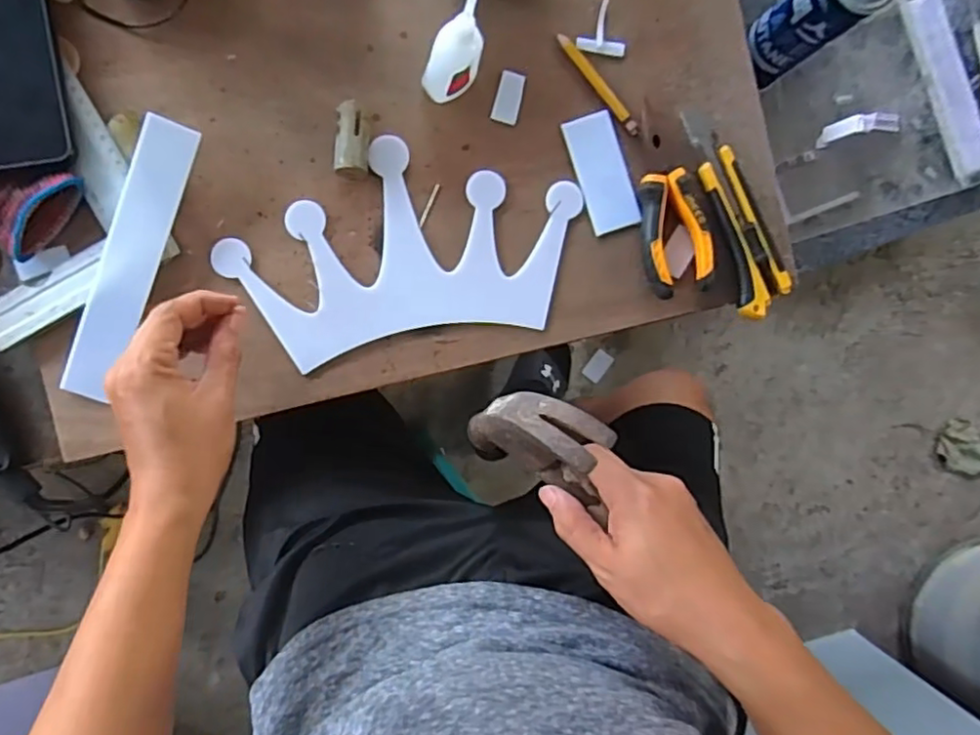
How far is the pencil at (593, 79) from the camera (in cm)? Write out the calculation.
Edges: (559, 34), (638, 135)
Physical size across the line of sight ≈ 10.1 cm
Size in pixels = sqrt((638 - 559)^2 + (135 - 34)^2) = 128 px
Focal length ≈ 640 px
Depth = focal length * physical size / size in pixels = 640 * 10.1 / 128 = 50.5 cm
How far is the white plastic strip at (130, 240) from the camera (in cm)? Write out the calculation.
Edges: (174, 123), (85, 399)
Physical size across the line of sight ≈ 21.3 cm
Size in pixels = sqrt((174 - 85)^2 + (399 - 123)^2) = 290 px
Depth = focal length * physical size / size in pixels = 640 * 21.3 / 290 = 47.0 cm
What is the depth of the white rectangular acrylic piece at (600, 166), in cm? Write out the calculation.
Edges: (583, 116), (620, 230)
Physical size across the line of sight ≈ 9.6 cm
Size in pixels = sqrt((620 - 583)^2 + (230 - 116)^2) = 120 px
Depth = focal length * physical size / size in pixels = 640 * 9.6 / 120 = 51.2 cm
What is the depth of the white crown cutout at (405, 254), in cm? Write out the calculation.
Edges: (213, 271), (583, 198)
Physical size across the line of sight ≈ 29.3 cm
Size in pixels = sqrt((583 - 213)^2 + (271 - 198)^2) = 377 px
Depth = focal length * physical size / size in pixels = 640 * 29.3 / 377 = 49.7 cm
